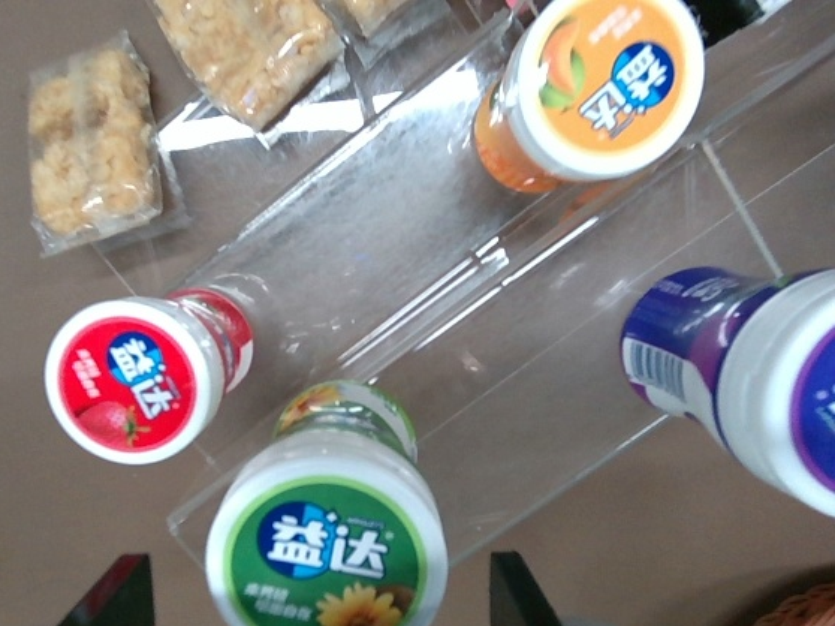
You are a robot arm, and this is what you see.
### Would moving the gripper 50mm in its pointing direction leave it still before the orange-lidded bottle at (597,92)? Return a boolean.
False

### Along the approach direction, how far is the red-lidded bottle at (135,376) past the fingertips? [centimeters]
3.5cm.

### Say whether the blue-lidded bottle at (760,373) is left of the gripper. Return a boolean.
False

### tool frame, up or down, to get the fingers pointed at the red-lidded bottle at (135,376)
Up.

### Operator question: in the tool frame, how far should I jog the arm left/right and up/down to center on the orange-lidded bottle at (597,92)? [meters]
0.078m to the right; 0.129m up.

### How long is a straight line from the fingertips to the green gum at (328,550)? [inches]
1.2in.

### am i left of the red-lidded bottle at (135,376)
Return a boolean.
False

